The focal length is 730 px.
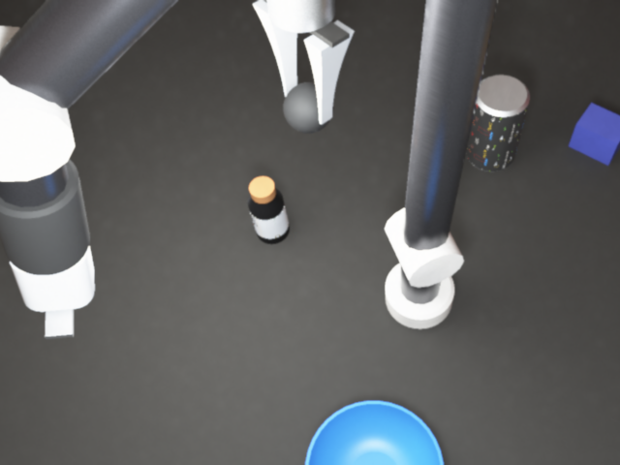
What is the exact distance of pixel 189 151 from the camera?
3.365 ft

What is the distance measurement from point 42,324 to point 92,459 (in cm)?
18.9

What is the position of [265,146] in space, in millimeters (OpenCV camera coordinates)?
(-61, -120, 1018)

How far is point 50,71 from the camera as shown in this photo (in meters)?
0.396

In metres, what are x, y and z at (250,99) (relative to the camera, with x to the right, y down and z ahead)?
(-0.087, -0.194, 1.065)

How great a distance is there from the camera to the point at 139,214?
0.979 m

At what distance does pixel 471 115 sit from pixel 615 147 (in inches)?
17.46

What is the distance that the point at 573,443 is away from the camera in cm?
77.7

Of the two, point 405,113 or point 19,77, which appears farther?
point 405,113

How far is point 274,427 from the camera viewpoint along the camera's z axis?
81.6 cm

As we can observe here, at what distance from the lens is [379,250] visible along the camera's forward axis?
3.013 feet

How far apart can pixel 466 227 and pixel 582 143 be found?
0.648 ft

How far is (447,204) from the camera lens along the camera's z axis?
0.661 m

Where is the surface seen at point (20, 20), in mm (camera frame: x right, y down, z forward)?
(-466, -342, 1192)

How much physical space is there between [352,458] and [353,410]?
56mm

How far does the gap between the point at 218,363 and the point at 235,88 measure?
1.397ft

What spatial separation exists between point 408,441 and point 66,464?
14.93 inches

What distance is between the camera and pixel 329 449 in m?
0.780

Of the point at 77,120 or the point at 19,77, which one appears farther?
the point at 77,120

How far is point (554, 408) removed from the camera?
0.798 metres
